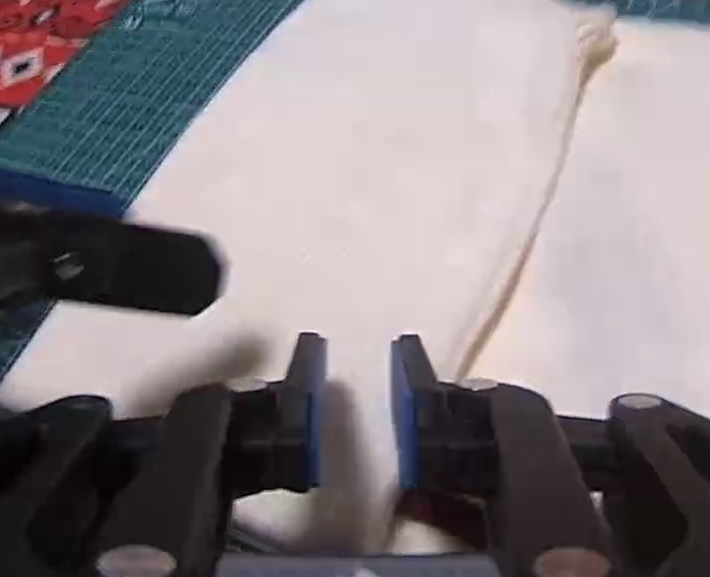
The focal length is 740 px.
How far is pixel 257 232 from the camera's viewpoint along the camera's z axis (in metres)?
0.231

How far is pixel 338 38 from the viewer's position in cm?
27.6

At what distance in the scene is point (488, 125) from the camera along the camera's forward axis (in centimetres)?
23.2

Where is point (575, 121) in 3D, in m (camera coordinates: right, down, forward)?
(0.070, -0.052, 0.224)

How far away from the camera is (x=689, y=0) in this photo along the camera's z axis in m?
0.271

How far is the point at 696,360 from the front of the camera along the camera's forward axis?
168 mm

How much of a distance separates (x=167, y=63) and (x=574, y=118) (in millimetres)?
203

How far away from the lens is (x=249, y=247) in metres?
0.229

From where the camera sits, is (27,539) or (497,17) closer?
(27,539)

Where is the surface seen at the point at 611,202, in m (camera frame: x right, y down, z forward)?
(0.073, -0.023, 0.201)

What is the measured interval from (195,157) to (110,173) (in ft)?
0.196

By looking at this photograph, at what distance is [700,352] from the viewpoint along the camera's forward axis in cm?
16.9

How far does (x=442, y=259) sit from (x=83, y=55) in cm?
25.6

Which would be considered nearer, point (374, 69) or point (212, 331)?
point (212, 331)

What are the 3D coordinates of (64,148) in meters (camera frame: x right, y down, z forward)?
(-0.132, -0.061, 0.315)

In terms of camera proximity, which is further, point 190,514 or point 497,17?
point 497,17

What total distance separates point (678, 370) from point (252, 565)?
140 mm

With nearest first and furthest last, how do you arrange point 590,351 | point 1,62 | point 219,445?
point 219,445
point 590,351
point 1,62

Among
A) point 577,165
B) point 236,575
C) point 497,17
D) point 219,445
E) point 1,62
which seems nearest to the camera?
point 236,575

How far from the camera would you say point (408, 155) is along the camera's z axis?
234 millimetres

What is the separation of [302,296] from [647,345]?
0.318ft

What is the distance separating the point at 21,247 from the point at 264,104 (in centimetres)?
14.6

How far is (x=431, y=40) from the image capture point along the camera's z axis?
262mm
